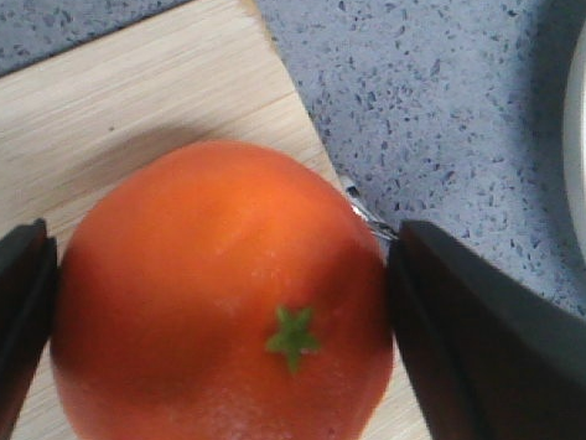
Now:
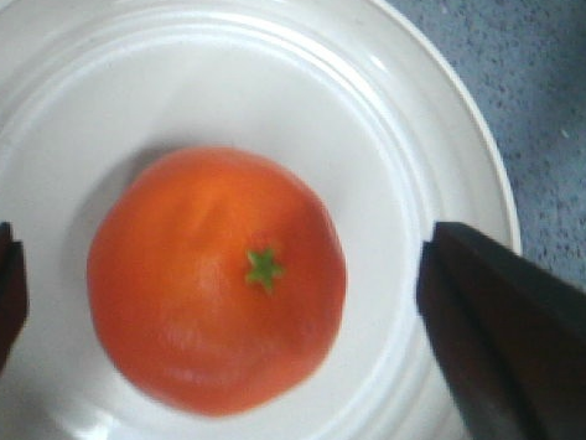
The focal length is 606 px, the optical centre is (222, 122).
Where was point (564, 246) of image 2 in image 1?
out of view
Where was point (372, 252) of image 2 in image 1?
out of view
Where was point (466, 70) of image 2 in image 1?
out of view
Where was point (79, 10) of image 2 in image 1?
out of view
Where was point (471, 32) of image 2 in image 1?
out of view
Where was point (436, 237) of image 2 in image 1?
on the gripper
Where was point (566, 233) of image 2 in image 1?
out of view
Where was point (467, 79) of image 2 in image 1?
out of view
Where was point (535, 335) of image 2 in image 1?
on the gripper
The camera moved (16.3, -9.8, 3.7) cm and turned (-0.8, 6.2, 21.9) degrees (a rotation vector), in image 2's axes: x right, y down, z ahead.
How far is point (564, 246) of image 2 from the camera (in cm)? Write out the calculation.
In image 1: out of view, so can't triangulate
Depth by eye ≈ 24.2 cm
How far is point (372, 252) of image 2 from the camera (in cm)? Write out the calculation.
In image 1: out of view, so can't triangulate
Depth by eye ≈ 21.9 cm
